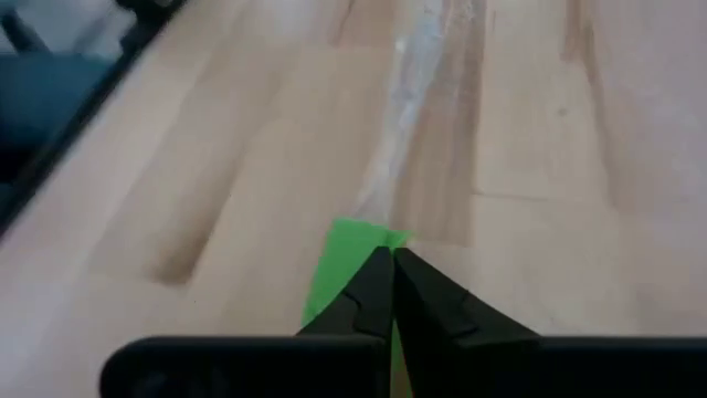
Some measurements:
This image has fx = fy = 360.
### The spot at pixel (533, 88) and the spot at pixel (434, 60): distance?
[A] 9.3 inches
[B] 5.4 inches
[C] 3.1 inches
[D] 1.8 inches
[D] 1.8 inches

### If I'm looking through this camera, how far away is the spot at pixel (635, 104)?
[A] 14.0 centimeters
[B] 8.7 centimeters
[A] 14.0 centimeters

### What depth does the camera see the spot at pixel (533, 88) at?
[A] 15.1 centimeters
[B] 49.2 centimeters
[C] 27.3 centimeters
[A] 15.1 centimeters

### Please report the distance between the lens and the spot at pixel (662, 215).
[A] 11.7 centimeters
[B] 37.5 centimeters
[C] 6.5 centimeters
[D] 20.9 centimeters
[A] 11.7 centimeters

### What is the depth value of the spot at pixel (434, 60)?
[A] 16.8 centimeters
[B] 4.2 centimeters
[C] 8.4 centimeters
[A] 16.8 centimeters

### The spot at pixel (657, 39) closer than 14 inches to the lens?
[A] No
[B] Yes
[B] Yes

